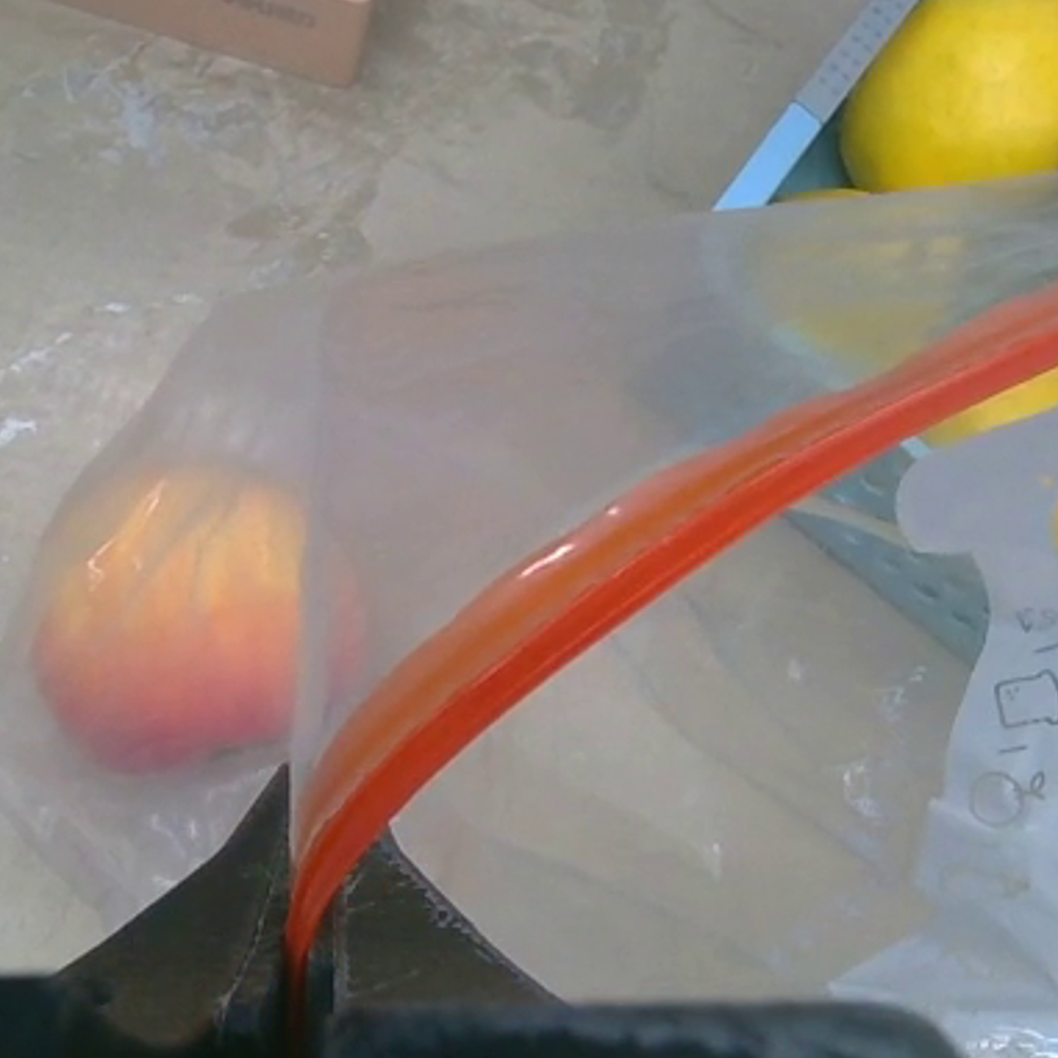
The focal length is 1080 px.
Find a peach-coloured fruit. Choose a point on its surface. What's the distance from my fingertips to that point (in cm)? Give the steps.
Where the fingertips would meet: pixel (320, 783), depth ≈ 14.8 cm
Peach-coloured fruit: pixel (165, 645), depth ≈ 31.9 cm
Forward = object depth − fingertip depth = 31.9 − 14.8 = 17.1 cm
Right of the fingertips ≈ -5.5 cm
Down from the fingertips ≈ -1.2 cm
Distance = √(forward² + right² + down²) = √(17.1² + (-5.5)² + (-1.2)²) = 18.0 cm
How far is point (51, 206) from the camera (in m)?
0.344
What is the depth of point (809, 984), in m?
0.340
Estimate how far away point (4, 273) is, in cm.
33.7
